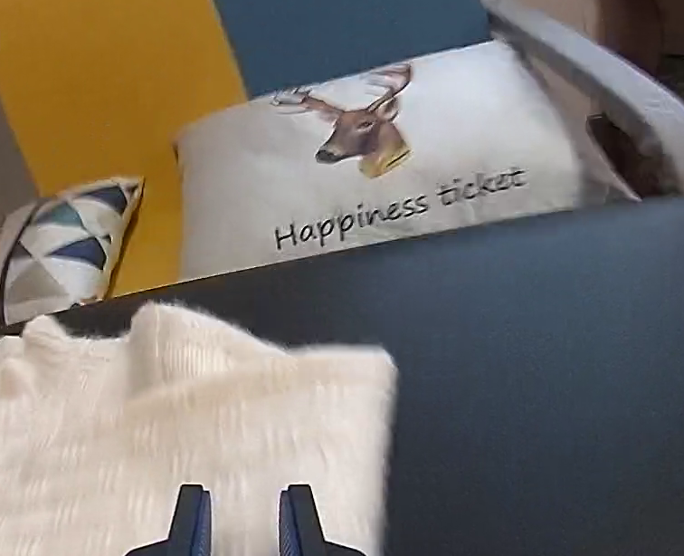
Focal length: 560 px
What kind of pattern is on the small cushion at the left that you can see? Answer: It has a geometric pattern of triangles in white, grey, teal and navy blue.
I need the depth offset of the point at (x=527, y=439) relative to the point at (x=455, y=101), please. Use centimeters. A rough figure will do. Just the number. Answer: -41
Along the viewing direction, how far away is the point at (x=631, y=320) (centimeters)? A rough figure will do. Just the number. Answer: 25
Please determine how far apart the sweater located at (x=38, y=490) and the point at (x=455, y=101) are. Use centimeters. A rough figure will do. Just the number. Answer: 58
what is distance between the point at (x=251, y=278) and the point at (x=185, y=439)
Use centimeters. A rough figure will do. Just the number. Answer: 14
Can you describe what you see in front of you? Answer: A cream knitted item lies on a dark blue surface just ahead of my gripper. Behind it are a long white pillow with a deer's head and the words "Happiness ticket", and a smaller cushion to its left. The backdrop behind them has yellow and blue sections.
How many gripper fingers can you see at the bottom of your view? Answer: Two fingers.
